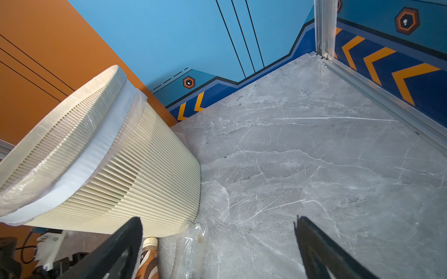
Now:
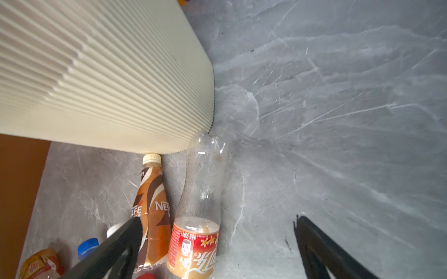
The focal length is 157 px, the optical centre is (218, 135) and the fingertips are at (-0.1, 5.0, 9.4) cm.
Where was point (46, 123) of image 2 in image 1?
[99, 224]
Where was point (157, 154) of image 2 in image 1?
[155, 237]
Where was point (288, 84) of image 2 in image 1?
[247, 183]
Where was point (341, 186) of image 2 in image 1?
[281, 262]
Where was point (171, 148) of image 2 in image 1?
[166, 233]
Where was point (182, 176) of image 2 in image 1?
[173, 258]
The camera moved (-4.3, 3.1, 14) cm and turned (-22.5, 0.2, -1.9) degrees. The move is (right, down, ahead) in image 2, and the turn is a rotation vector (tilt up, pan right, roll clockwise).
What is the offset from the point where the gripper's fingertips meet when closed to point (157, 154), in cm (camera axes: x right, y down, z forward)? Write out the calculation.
In image 1: (155, 237)
Lens distortion: small
With the camera's turn undone = (155, 237) rotated by (22.5, -0.2, 1.9) degrees = (162, 162)
Disparity in y = 162 - 154 = 8 px, too small to triangulate
Depth by eye ≈ 30.4 cm
Right of the camera ≈ -11.7 cm
Down from the camera ≈ 3.4 cm
From the fingertips = (right, down, depth) - fingertips = (-11.7, 3.4, 30.4) - (-0.1, 5.0, 9.4) = (-11.6, -1.6, 21.0) cm
Between the fingers? no
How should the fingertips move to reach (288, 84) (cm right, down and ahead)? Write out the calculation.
In image 1: (247, 183)
Lens distortion: small
With the camera's turn undone = (247, 183) rotated by (22.5, -0.2, 1.9) degrees = (245, 121)
Disparity in x = 245 - 288 = -43 px
Pixels from centre = 245 - 218 = 27 px
Depth = (focal length × move right - pixels from centre × move ahead) / disparity = (157 × (-4.3) - 27 × 14) / (-43) = (-675.1 - 378) / (-43) = -1053.1 / (-43) = 24.5 cm
Right of the camera ≈ 11.0 cm
Down from the camera ≈ -7.4 cm
From the fingertips = (right, down, depth) - fingertips = (11.0, -7.4, 24.5) - (-0.1, 5.0, 9.4) = (11.1, -12.4, 15.1) cm
Between the fingers? no
